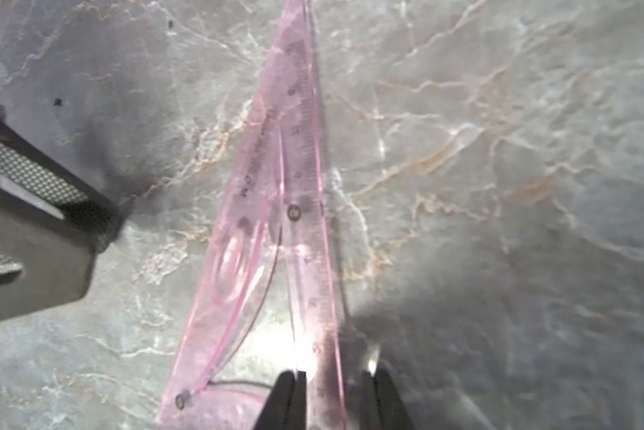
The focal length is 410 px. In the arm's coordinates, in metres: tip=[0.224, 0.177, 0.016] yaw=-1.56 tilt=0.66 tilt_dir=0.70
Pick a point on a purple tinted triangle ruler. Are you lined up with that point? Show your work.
Purple tinted triangle ruler: at (271, 221)
Spot straight below the gripper: (344, 384)
Error right in the image ≈ -0.022 m
Error up in the image ≈ 0.036 m
Image right, in the arm's axes = (cos(yaw), sin(yaw)) = (cos(-1.56), sin(-1.56)) = (0.011, -1.000)
Image up, in the arm's axes = (-sin(yaw), cos(yaw)) = (1.000, 0.011)
Move = error right × image right + error up × image up = -0.022 × (0.011, -1.000) + 0.036 × (1.000, 0.011) = (0.036, 0.022) m
Target = tip + move = (0.224, 0.177) + (0.036, 0.022) = (0.260, 0.199) m
Length of the move = √(0.036² + 0.022²) = 0.042 m
Lined up (within 0.02 m)? 0.042 ≥ 0.02, so no
